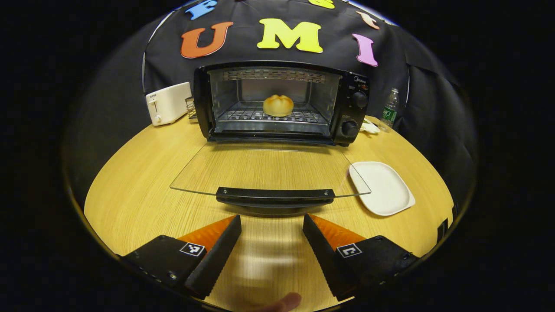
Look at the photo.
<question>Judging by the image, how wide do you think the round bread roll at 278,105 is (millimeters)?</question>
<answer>Approximately 62 millimeters.</answer>
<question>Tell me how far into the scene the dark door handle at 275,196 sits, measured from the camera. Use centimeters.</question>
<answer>I'd say 14.1 centimeters.</answer>
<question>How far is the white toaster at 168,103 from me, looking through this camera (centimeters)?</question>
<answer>Close to 31.8 centimeters.</answer>
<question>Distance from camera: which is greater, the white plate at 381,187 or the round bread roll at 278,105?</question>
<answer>The round bread roll, I'd say.</answer>
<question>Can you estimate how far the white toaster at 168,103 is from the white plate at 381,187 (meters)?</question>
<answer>0.615 meters or so.</answer>
